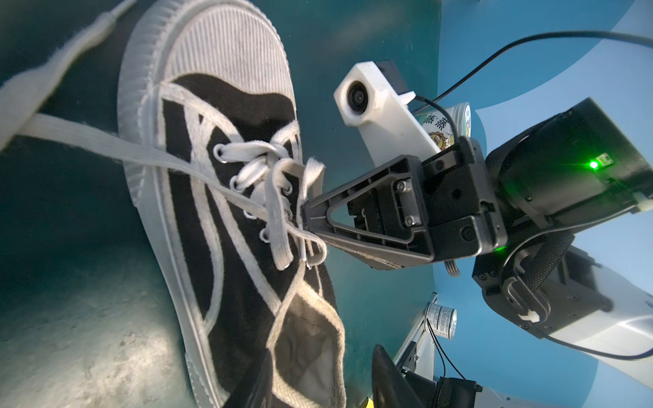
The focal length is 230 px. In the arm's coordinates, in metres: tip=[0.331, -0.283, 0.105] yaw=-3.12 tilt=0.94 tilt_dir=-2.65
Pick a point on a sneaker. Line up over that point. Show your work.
Sneaker: at (207, 148)
Where the gripper would land: (282, 334)
Gap right in the image: about -0.018 m
Gap up in the image: about 0.081 m
Image right, in the arm's axes = (cos(yaw), sin(yaw)) = (cos(-3.12), sin(-3.12)) = (-1.000, -0.022)
Image up, in the arm's axes = (-sin(yaw), cos(yaw)) = (0.022, -1.000)
Move = gap right * image right + gap up * image up = -0.018 * (-1.000, -0.022) + 0.081 * (0.022, -1.000) = (0.020, -0.081) m
New position = tip + move = (0.331, -0.283) + (0.020, -0.081) = (0.351, -0.364) m
Length of the move = sqrt(0.020^2 + (-0.081)^2) = 0.083 m
Already lined up (within 0.02 m)? 0.083 >= 0.02, so no
